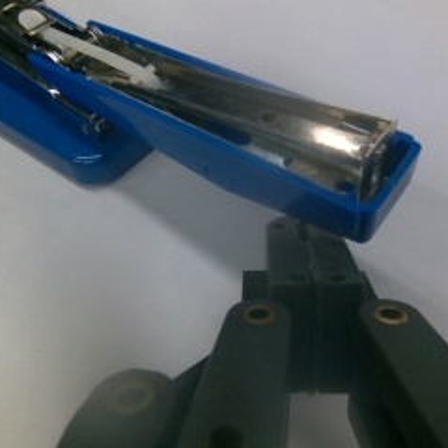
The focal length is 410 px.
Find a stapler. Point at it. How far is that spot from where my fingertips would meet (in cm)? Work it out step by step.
Where the fingertips would meet: pixel (294, 254), depth ≈ 11.2 cm
Stapler: pixel (88, 94), depth ≈ 11.6 cm
Ahead = object depth − fingertip depth = 11.6 − 11.2 = 0.4 cm
Right of the fingertips ≈ -5.9 cm
Down from the fingertips ≈ -4.6 cm
Total distance = √(ahead² + right² + down²) = √(0.4² + (-5.9)² + (-4.6)²) = 7.5 cm
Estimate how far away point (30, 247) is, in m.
0.120
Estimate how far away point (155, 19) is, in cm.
18.7
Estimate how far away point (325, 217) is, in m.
0.080
